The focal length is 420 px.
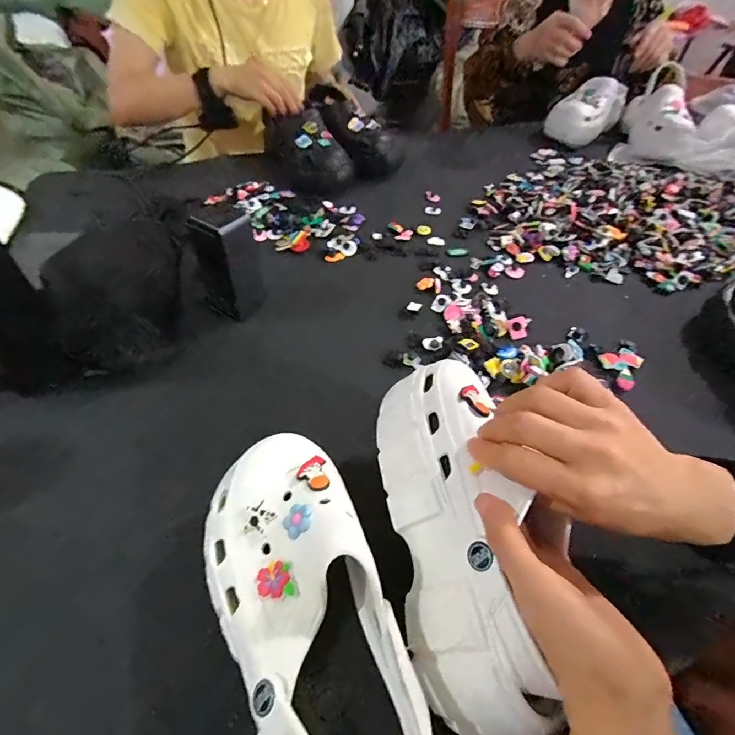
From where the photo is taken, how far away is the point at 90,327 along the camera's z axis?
0.43m

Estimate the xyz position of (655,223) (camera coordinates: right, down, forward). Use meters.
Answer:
(0.489, -0.244, 0.704)

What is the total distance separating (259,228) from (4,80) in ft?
5.41

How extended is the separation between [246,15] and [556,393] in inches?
36.62

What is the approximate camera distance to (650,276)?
24.42 inches

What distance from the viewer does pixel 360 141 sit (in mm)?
758

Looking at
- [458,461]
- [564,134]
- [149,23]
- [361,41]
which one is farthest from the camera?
[361,41]

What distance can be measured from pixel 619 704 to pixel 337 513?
17.0 centimetres

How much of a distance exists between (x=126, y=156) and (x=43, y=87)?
33.2 cm

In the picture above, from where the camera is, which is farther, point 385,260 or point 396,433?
point 385,260

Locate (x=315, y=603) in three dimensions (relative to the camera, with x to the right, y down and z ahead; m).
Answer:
(-0.032, 0.146, 0.257)

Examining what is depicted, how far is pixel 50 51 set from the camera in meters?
1.58

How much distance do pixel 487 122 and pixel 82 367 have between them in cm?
136.0

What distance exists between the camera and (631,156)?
2.983 ft

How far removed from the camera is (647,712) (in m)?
0.18

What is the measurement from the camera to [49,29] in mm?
1786

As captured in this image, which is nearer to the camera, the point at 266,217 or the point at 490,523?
the point at 490,523

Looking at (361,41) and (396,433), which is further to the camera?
(361,41)

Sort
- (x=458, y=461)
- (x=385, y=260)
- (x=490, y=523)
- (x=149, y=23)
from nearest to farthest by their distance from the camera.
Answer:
(x=490, y=523) < (x=458, y=461) < (x=385, y=260) < (x=149, y=23)

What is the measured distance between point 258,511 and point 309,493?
41 millimetres

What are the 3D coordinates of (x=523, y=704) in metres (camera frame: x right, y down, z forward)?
(0.081, 0.175, 0.215)

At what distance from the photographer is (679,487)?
250mm

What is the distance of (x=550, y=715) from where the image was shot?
0.22 m
